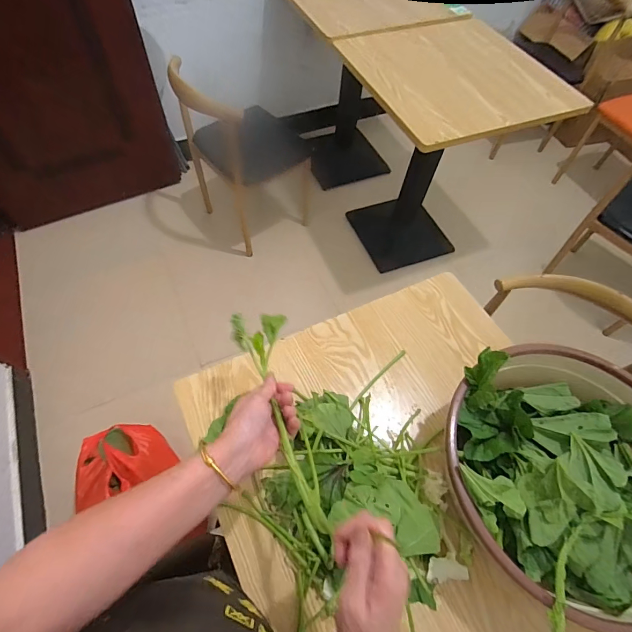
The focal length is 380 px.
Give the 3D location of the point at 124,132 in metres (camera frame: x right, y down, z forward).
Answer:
(-0.803, -0.764, 1.560)

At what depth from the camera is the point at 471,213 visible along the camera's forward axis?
6.997 ft

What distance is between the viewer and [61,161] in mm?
1506

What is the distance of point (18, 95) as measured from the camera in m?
1.343

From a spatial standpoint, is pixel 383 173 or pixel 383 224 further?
pixel 383 173

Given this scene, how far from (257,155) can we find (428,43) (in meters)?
0.701

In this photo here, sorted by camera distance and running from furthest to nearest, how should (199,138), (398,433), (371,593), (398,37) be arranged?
(199,138) → (398,37) → (398,433) → (371,593)

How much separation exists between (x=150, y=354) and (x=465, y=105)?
143.5cm

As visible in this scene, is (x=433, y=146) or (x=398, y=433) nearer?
(x=398, y=433)

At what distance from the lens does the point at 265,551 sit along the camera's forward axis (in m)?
0.517

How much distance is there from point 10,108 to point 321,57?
126.1 cm

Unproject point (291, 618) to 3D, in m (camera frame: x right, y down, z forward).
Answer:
(-0.032, 0.386, 0.478)

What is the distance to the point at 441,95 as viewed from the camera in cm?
113.0

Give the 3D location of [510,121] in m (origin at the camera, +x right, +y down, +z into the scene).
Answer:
(0.530, -0.531, 1.056)

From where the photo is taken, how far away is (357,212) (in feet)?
5.832

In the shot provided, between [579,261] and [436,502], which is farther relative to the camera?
[579,261]

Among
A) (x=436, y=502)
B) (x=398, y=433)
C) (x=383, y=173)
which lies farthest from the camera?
(x=383, y=173)

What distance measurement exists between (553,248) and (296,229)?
1261 millimetres

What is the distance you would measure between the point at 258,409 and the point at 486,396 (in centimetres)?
29.9

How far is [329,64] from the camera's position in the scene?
1728mm

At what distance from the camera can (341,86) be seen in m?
1.775

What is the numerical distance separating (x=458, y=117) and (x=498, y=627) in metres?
1.126

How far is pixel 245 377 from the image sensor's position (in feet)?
2.120
